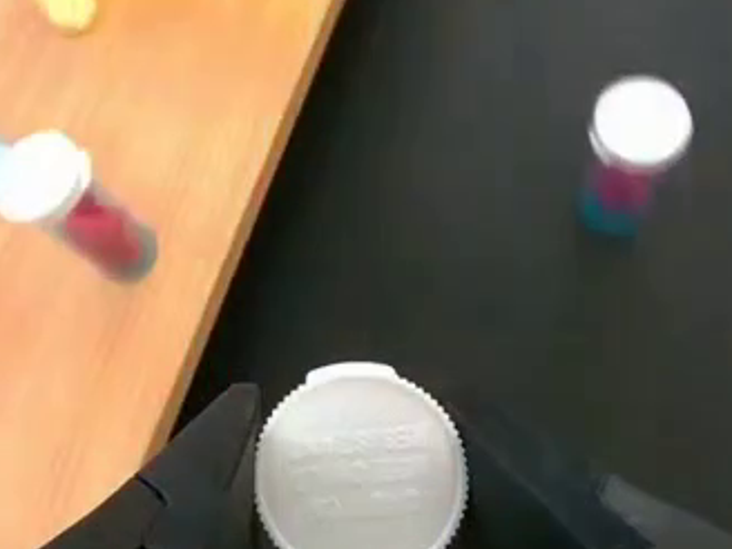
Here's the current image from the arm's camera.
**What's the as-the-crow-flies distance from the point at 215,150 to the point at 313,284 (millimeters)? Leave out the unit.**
65

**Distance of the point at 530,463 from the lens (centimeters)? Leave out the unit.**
8.3

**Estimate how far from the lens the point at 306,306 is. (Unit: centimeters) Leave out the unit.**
28.8

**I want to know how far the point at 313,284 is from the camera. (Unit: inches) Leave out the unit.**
11.4

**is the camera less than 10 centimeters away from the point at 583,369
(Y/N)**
N

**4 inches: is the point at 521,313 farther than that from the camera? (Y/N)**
Y

